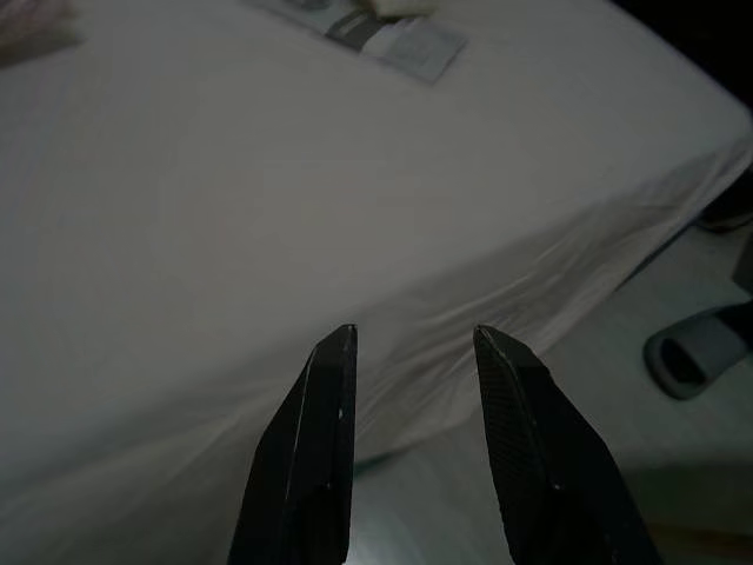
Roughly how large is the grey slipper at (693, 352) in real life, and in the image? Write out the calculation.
Physical size: about 16.4 cm
Endpoints: (654, 378), (730, 329)
Size in the image = sqrt((730 - 654)^2 + (378 - 329)^2) = 90 px
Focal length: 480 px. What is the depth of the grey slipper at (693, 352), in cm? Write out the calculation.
Depth = focal length * physical size / size in the image = 480 * 16.4 / 90 = 87.5 cm
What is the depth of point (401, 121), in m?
0.41
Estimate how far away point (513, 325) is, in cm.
44.7
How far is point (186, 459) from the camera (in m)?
0.26
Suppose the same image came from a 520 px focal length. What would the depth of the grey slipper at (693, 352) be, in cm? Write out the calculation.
Depth = focal length * physical size / size in the image = 520 * 16.4 / 90 = 94.8 cm
